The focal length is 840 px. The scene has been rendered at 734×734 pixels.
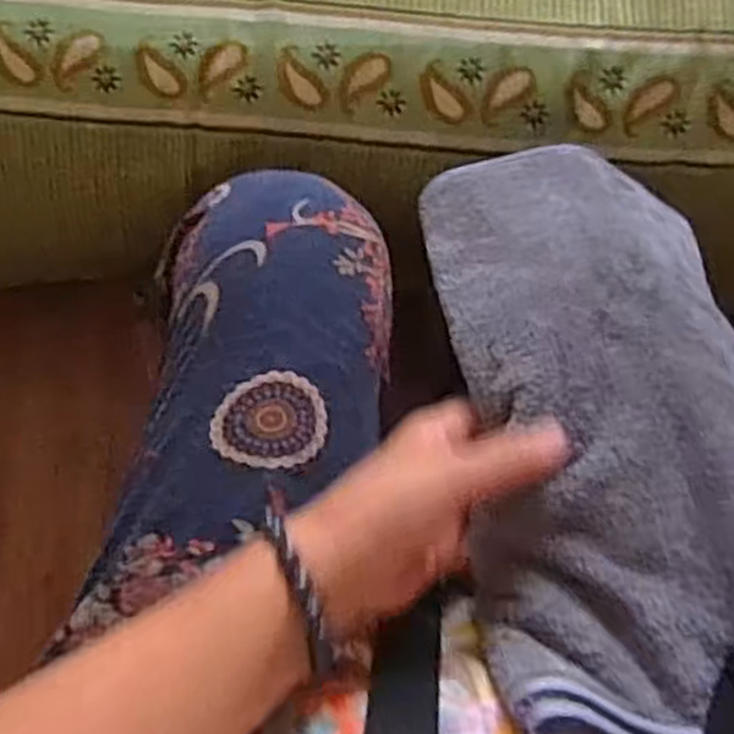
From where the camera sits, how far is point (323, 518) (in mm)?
397

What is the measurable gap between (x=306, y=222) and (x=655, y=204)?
21.1cm

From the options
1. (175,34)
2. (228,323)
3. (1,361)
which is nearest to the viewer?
(228,323)

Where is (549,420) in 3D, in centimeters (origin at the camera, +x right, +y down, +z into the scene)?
(8.6, 2.1, 42.1)

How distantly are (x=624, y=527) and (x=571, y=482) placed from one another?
3.2 centimetres

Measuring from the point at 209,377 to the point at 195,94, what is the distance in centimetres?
20.7

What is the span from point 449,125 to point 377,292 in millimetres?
150

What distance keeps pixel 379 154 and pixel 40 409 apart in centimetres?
57.0

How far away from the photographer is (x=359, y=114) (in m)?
0.553

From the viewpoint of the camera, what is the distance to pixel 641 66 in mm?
554

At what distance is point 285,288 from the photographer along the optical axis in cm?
45.8

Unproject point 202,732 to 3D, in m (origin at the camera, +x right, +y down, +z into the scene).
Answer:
(-0.068, 0.141, 0.366)

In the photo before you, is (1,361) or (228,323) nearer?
(228,323)

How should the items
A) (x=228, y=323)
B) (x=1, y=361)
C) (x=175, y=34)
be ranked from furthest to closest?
(x=1, y=361) > (x=175, y=34) > (x=228, y=323)

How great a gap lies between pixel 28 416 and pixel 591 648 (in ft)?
2.320

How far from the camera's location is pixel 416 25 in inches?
21.07

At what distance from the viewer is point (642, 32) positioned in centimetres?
55.3

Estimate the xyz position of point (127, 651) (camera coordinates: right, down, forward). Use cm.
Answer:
(-9.8, 11.0, 35.8)

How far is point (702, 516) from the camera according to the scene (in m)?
0.438

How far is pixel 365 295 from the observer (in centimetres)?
47.9

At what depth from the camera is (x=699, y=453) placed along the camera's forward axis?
0.440m
